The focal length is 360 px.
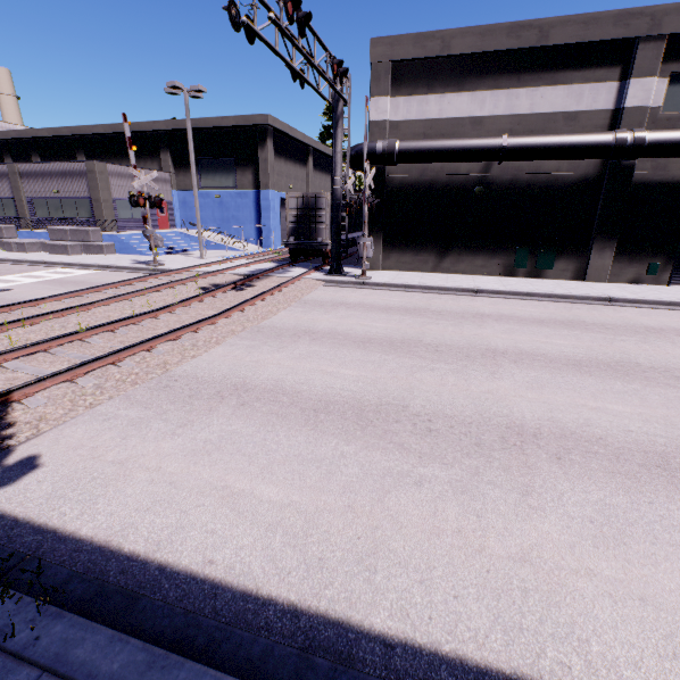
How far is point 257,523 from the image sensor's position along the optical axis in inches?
158

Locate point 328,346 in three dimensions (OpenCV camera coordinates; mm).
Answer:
(-310, 156, 9392)

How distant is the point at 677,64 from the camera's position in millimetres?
14741

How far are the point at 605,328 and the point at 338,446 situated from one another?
1041 centimetres

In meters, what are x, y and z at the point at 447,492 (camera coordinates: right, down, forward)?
(1.32, 1.88, 4.52)

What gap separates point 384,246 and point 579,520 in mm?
17540

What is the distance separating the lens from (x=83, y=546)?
3.70 meters

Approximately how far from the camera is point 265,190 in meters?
31.5

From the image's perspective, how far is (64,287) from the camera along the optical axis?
1602cm

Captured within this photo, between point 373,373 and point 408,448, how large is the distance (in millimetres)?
2646

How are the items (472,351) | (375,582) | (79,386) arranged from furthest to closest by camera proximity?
(472,351)
(79,386)
(375,582)

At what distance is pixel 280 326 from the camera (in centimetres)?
1092

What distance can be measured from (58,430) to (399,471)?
5.21 meters

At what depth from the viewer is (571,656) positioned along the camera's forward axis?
113 inches

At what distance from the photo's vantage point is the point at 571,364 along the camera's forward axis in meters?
8.52

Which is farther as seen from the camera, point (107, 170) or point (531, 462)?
point (107, 170)

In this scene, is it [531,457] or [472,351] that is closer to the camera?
[531,457]

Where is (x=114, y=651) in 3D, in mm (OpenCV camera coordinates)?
(-1590, 2188, 2583)

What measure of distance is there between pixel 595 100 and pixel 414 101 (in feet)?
25.6

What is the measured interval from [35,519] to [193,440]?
1903 millimetres

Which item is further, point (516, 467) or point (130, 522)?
point (516, 467)

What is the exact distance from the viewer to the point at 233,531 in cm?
391

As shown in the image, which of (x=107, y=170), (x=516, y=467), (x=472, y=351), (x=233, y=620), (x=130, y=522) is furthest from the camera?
(x=107, y=170)
